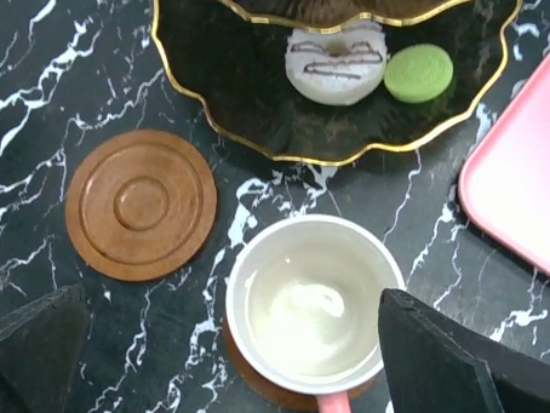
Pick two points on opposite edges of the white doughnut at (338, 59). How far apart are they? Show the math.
Real size ≈ 6.7 cm
Edge pixels: (286, 72), (387, 58)
Size in the image = √((387 − 286)² + (72 − 58)²) = 102 px
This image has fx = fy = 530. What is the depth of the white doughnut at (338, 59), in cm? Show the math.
Depth = focal length × real size ÷ size in the image = 530 × 6.7 ÷ 102 = 34.8 cm
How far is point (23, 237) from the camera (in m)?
0.383
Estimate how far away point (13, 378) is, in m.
0.104
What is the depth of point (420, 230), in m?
0.353
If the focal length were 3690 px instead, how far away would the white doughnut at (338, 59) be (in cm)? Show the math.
Depth = focal length × real size ÷ size in the image = 3690 × 6.7 ÷ 102 = 242.4 cm
